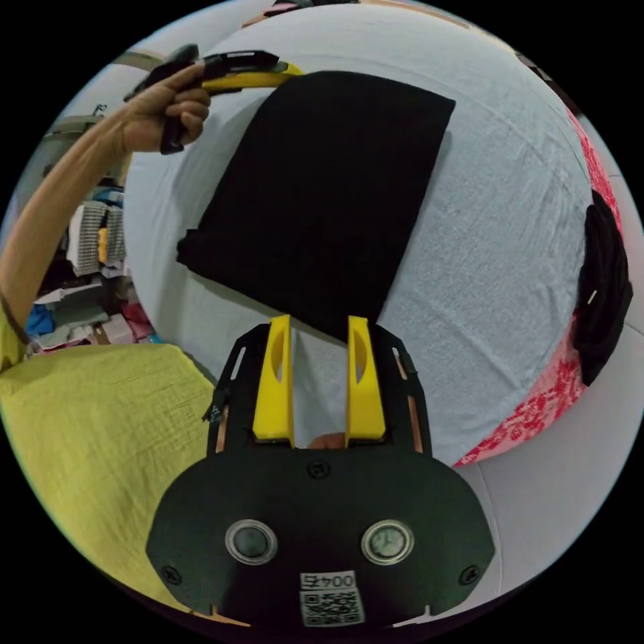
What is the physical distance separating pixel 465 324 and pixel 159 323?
54.1cm

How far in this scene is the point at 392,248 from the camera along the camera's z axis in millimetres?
180

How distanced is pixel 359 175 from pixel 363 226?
0.194ft

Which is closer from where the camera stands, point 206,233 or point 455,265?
point 455,265

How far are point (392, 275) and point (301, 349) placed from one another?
0.143 metres

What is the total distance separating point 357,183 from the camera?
16.3 cm

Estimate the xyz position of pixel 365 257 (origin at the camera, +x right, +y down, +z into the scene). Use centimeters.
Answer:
(4.7, -7.3, 18.8)

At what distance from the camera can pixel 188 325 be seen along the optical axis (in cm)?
28.5

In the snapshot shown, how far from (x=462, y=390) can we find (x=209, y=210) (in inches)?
17.30

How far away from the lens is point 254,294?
23.1cm

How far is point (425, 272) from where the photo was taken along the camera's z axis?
18.4 centimetres

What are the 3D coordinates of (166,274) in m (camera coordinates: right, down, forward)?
(-0.293, -0.098, 0.273)

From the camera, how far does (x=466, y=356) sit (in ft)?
0.638

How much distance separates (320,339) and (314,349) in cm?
1.7

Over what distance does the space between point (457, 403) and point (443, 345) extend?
100mm

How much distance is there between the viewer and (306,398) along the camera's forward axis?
10.37 inches

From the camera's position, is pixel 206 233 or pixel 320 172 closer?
pixel 320 172

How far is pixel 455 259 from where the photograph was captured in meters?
0.171

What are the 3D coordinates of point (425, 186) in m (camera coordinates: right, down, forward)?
(0.113, -0.153, 0.151)

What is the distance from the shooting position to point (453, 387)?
0.208 metres
